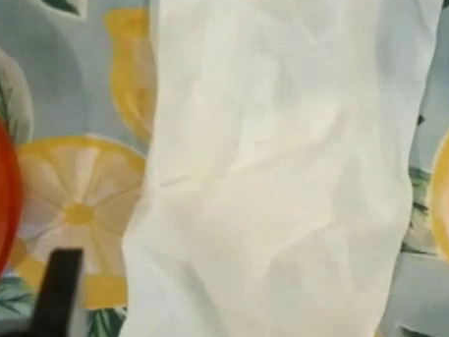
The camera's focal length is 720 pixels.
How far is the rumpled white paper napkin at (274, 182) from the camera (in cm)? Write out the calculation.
Physical size ~ 9.7 cm
Edges: (147, 169), (411, 196)
Size in the image = sqrt((411 - 147)**2 + (196 - 169)**2) = 265 px
Distance from the camera = focal length * physical size / size in the image = 720 * 9.7 / 265 = 26.4 cm
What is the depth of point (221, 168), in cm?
27.4
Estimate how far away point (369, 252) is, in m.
0.27
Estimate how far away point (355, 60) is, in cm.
25.8
